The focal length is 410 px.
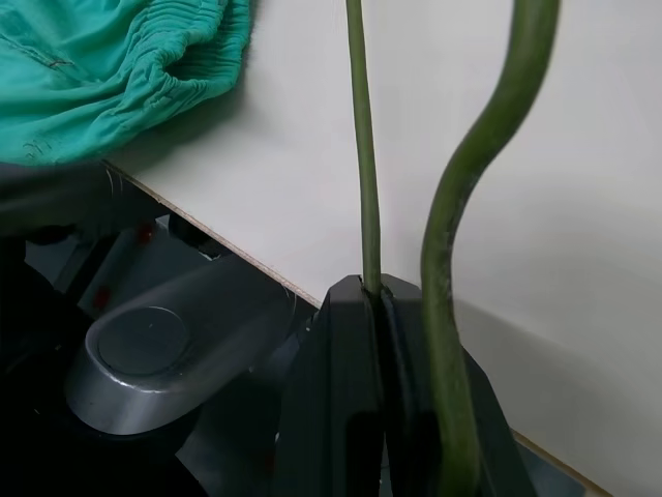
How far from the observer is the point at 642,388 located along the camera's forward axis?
0.334 ft

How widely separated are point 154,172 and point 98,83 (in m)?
0.036

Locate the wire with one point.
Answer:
(362, 155)

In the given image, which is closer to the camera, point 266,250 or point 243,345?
point 266,250

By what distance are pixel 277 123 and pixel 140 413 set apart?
0.693 ft

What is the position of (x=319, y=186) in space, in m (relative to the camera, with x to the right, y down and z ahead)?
(-0.002, -0.020, 0.135)

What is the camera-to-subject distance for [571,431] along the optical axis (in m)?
0.103

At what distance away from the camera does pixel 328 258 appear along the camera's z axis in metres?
0.134

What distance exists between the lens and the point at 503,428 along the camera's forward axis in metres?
0.062

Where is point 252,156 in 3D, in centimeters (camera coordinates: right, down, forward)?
(-2.6, -3.2, 14.3)

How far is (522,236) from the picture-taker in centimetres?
11.4

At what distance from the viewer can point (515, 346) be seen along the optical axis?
0.110m

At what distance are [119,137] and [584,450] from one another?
0.166 meters

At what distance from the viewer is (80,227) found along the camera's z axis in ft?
1.289

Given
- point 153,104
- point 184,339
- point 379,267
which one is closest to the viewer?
point 379,267

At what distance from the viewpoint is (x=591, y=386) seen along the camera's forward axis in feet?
0.340

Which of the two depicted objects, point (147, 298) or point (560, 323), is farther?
point (147, 298)

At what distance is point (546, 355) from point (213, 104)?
136 millimetres
